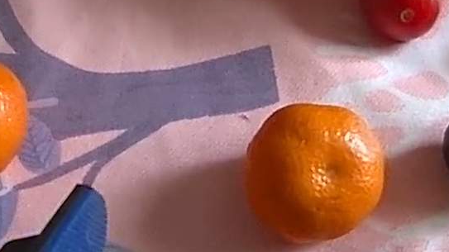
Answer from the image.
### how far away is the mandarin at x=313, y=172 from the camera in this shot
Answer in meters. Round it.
approximately 0.12 meters

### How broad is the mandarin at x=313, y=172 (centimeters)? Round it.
approximately 4 centimeters

